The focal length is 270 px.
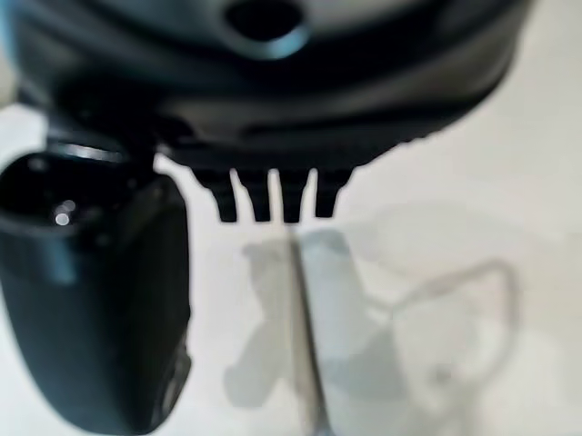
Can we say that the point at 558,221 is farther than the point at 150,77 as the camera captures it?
Yes

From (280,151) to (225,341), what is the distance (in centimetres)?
15.9

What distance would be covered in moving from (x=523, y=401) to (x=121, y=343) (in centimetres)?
18.1

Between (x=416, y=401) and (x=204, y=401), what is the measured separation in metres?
0.129

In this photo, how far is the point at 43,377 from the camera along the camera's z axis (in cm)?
6.7

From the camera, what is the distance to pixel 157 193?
0.231 ft

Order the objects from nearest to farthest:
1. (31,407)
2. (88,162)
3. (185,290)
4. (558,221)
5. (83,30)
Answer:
(83,30)
(88,162)
(185,290)
(558,221)
(31,407)

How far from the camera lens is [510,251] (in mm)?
157

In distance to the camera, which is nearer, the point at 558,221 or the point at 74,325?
the point at 74,325

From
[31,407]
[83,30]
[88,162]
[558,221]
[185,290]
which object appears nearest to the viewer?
[83,30]

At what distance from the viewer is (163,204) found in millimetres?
73

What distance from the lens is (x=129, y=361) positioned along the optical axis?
2.81 inches

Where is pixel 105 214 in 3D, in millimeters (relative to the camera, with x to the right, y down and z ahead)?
(-41, -3, 60)

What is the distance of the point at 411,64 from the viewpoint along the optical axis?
0.048 m

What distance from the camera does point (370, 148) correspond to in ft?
0.234

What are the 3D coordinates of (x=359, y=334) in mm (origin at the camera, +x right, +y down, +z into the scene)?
(41, 65, 164)

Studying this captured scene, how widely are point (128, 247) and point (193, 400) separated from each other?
160mm

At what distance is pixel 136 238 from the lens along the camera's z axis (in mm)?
66

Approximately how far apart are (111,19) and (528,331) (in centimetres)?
20.1

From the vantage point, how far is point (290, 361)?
0.559 ft

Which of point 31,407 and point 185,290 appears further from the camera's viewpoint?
point 31,407

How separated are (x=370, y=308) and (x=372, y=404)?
0.051 m

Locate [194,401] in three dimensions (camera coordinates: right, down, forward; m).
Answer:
(-0.063, 0.114, 0.179)
